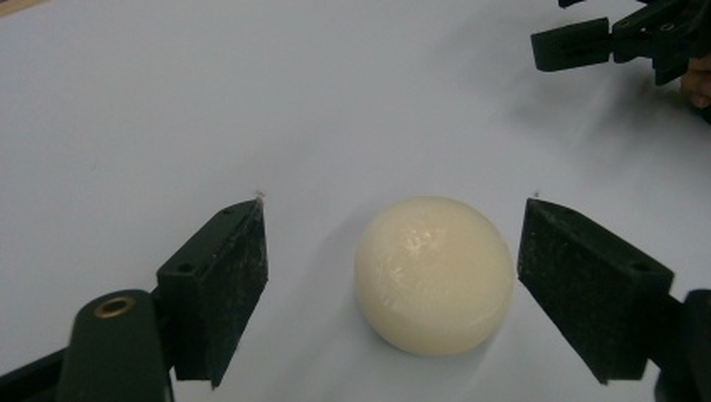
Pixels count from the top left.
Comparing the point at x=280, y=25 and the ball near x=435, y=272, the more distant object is the point at x=280, y=25.
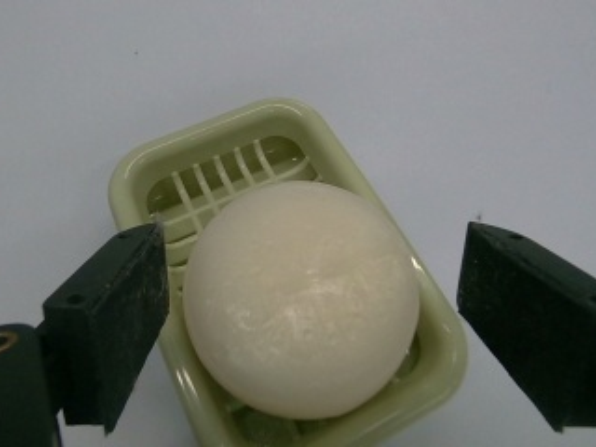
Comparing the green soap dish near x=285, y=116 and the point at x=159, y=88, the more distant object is the point at x=159, y=88.
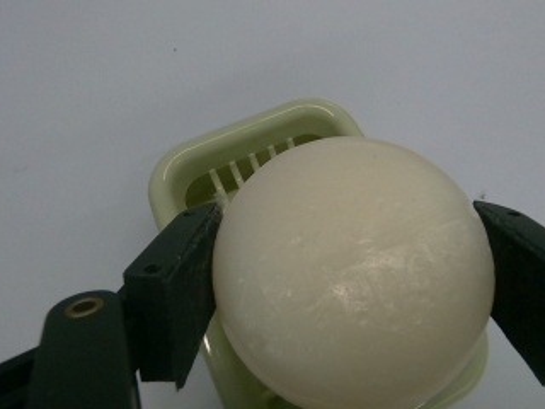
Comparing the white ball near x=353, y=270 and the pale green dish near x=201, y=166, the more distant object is the pale green dish.
